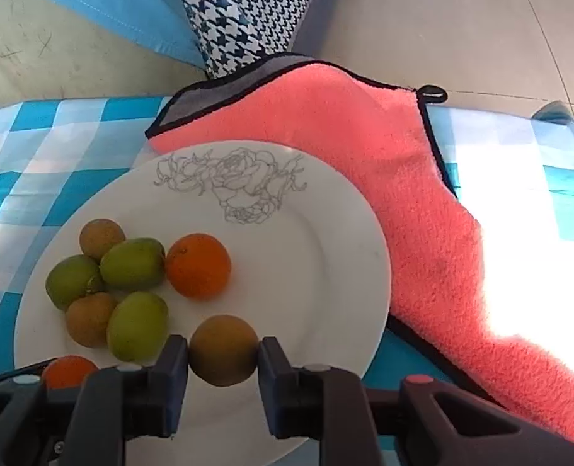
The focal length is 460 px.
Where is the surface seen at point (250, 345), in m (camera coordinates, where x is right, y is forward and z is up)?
(-0.010, 0.137, -0.033)

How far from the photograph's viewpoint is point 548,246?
0.229 metres

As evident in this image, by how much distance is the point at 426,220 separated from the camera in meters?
0.212

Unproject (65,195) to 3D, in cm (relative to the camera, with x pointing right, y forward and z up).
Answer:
(-16.5, 32.4, 2.9)

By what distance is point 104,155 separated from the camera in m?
0.345

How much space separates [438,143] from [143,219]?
19.2 centimetres

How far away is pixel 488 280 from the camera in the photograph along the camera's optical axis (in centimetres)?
19.0

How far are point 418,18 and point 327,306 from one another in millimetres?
992

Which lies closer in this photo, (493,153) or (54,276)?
(54,276)

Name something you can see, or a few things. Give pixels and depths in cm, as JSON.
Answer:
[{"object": "orange", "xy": [198, 266], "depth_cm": 22.0}, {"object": "white plate", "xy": [327, 217], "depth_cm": 24.1}, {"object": "brown fruit", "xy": [223, 351], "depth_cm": 13.5}, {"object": "pink towel", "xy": [416, 204], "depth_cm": 21.9}]

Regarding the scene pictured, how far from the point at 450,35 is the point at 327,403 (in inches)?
40.56

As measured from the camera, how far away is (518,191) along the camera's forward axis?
0.832 feet

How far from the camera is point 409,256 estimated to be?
0.688 feet

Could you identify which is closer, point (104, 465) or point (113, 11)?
point (104, 465)

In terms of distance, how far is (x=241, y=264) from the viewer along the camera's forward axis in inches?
9.58

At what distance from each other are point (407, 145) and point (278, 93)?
9.4 centimetres

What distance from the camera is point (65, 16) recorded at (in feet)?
1.074

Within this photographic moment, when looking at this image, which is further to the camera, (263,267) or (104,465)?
(263,267)
